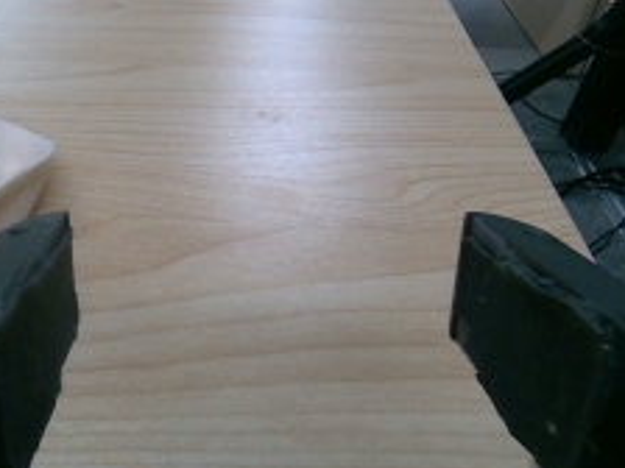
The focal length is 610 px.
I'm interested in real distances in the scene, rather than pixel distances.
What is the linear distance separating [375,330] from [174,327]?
5.3 centimetres

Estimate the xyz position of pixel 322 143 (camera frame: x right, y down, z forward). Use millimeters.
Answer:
(3, -33, 224)

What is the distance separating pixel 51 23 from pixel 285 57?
0.375 ft

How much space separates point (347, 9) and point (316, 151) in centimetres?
13.1

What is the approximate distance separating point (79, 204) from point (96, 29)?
12.8 centimetres

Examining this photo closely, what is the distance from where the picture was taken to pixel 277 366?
15.1 cm

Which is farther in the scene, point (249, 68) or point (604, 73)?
point (604, 73)

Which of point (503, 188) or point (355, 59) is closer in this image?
point (503, 188)

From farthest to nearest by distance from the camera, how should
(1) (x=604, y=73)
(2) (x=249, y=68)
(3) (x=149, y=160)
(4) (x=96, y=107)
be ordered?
(1) (x=604, y=73), (2) (x=249, y=68), (4) (x=96, y=107), (3) (x=149, y=160)

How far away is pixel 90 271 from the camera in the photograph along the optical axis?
16.4 centimetres

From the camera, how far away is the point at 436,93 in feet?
0.855

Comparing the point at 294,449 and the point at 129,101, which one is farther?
the point at 129,101

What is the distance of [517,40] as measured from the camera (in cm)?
175.5

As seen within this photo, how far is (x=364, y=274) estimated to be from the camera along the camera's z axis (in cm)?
17.9

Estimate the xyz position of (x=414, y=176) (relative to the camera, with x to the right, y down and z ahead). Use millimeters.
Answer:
(34, -20, 216)

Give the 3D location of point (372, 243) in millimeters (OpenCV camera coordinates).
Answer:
(17, 3, 188)

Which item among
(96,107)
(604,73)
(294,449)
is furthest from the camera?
(604,73)

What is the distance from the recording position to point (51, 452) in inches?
4.95

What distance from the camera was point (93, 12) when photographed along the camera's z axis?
0.935 feet

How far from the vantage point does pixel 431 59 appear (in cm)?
28.3

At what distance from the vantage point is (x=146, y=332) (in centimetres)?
15.2

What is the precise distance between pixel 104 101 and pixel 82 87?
0.050ft

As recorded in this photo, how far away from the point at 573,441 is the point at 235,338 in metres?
0.095
